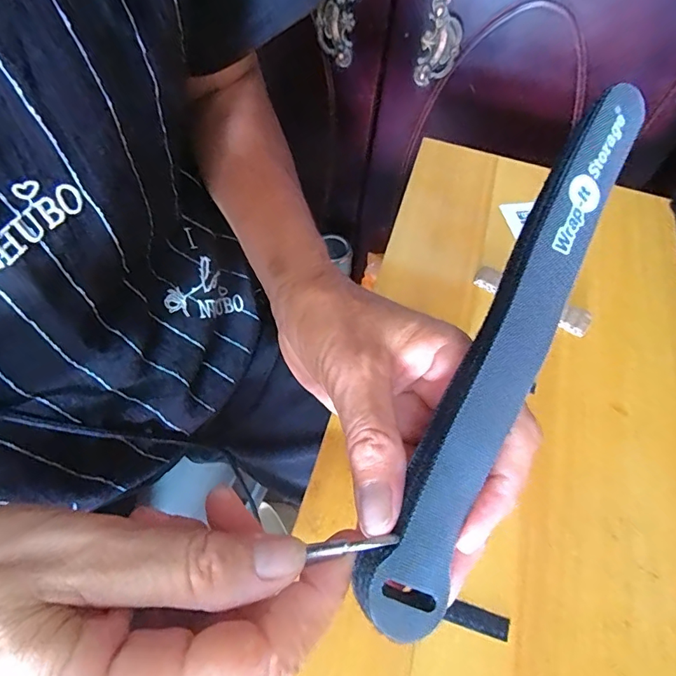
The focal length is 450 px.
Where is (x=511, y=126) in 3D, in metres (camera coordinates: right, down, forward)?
(0.200, -0.244, 0.526)

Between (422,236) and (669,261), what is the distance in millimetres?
209

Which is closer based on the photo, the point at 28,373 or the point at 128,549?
the point at 128,549

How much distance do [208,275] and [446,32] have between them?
378 mm

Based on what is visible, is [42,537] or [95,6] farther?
[95,6]

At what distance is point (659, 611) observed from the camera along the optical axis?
0.249m

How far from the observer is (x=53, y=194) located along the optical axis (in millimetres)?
170

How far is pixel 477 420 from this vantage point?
146mm

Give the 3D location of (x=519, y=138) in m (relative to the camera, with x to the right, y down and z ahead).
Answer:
(0.209, -0.231, 0.529)

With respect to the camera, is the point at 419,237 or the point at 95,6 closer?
the point at 95,6

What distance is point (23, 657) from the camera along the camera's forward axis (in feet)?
0.322

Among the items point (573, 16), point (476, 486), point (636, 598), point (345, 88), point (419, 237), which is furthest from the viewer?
point (345, 88)

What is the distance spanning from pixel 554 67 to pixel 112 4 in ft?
1.571

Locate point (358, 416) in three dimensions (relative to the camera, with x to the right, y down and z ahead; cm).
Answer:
(0.7, 2.8, 16.1)

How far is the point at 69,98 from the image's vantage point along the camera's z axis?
0.157 m

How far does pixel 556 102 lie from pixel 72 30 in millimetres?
509

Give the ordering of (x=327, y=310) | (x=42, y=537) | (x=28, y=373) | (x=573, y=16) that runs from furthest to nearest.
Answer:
1. (x=573, y=16)
2. (x=28, y=373)
3. (x=327, y=310)
4. (x=42, y=537)

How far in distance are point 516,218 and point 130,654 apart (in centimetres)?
39.9

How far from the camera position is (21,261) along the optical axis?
0.171 m

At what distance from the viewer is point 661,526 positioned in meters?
0.271

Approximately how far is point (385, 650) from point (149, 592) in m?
0.152

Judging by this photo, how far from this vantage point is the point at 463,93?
528mm

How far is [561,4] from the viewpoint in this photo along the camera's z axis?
444 millimetres
